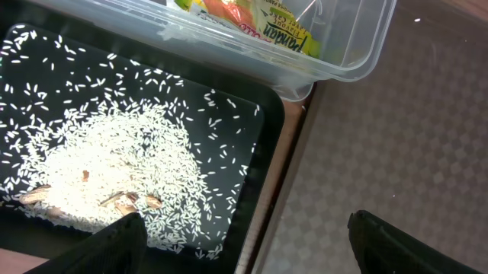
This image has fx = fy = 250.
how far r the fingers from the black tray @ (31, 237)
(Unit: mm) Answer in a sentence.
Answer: The distance separating the black tray @ (31, 237) from the fingertips is 231 millimetres.
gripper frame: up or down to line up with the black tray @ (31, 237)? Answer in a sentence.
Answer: For pointing at the black tray @ (31, 237), the required vertical shift in the gripper frame is down.
